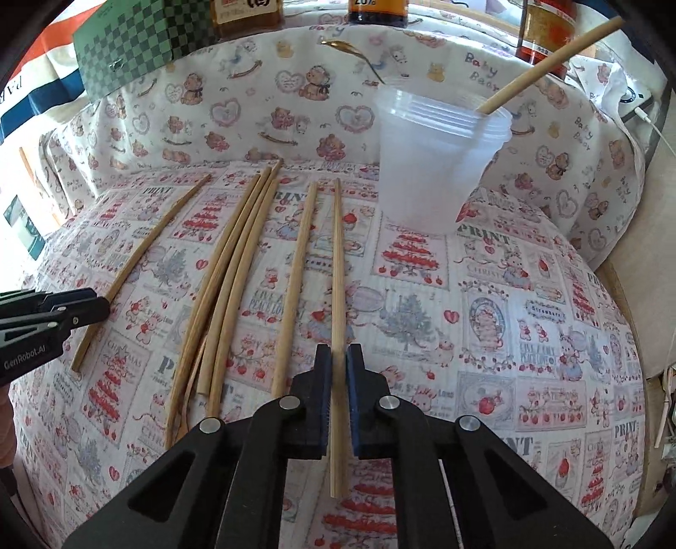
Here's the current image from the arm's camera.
(1) For this photo, is the point at 354,156 or the point at 324,407 closer to the camera?
Solution: the point at 324,407
(2) What's the camera depth reading for the point at 359,106? In cm, please.
Solution: about 19.6cm
(3) Can you tell if the point at 368,362 is more than 7cm away from the camera? (yes/no)
Solution: yes
(4) If I'm looking through this camera, how far away is the point at 175,357? In cm, please.
Solution: about 13.1cm
(5) Tell me how far into the scene the point at 277,371 sits, measured from the camera. In cm, please.
Solution: about 12.8cm
